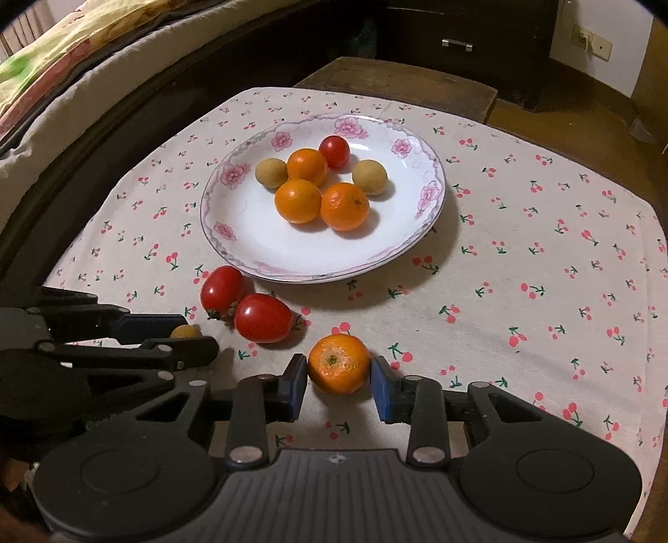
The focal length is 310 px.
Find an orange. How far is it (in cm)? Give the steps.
Pixel: (339, 361)
Edge pixels: (334, 393), (343, 333)
Span in the image = √((343 − 334)² + (393 − 333)²) = 61 px
True span ≈ 2.8 cm
Distance from the camera = focal length × true span / span in the image = 310 × 2.8 / 61 = 14.2 cm
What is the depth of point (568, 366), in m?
0.16
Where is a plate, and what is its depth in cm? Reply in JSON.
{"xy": [242, 223], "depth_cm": 23.2}
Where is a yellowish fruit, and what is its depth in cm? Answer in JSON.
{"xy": [370, 176], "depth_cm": 21.9}
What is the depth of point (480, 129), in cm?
27.0
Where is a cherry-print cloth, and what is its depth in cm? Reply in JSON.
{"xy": [534, 289], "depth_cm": 18.8}
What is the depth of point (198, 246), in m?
0.24
